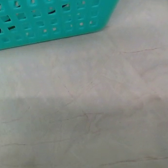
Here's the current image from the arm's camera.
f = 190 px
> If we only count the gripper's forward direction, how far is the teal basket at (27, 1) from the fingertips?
about 5.7 centimeters
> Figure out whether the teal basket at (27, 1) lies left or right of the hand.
left
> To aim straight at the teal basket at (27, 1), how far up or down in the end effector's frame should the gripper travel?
up by 5.3 centimeters
